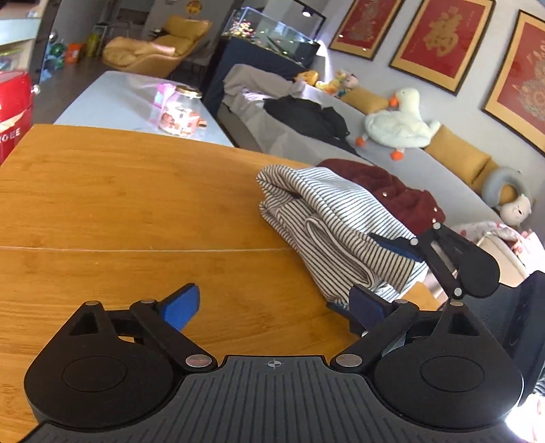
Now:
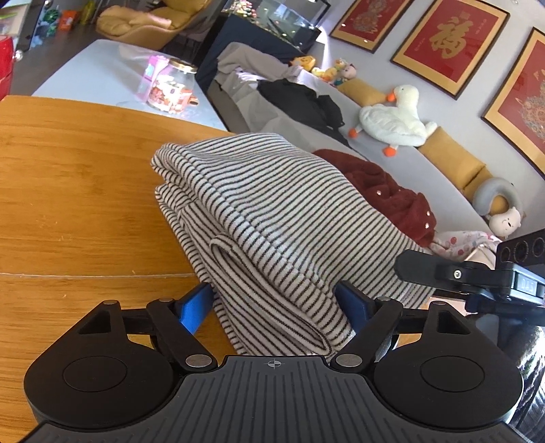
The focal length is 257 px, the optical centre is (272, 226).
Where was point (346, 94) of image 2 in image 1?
[351, 104]
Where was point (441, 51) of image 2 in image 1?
[436, 49]
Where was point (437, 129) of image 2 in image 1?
[441, 127]
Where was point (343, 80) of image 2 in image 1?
[346, 91]
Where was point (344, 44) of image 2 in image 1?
[343, 55]
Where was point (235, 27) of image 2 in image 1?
[237, 49]
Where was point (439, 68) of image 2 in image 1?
[436, 67]
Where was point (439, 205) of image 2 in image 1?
[449, 202]
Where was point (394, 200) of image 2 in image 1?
[399, 199]
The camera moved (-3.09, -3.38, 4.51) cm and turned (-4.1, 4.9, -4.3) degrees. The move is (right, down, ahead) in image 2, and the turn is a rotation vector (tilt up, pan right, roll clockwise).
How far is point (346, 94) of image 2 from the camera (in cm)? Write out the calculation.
Same point in image 1: (351, 104)
Lens distortion: too large to triangulate
Estimated depth ≈ 177.9 cm
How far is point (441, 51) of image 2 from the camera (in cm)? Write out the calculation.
Same point in image 1: (436, 49)
Lens distortion: too large to triangulate
Estimated depth ≈ 125.1 cm
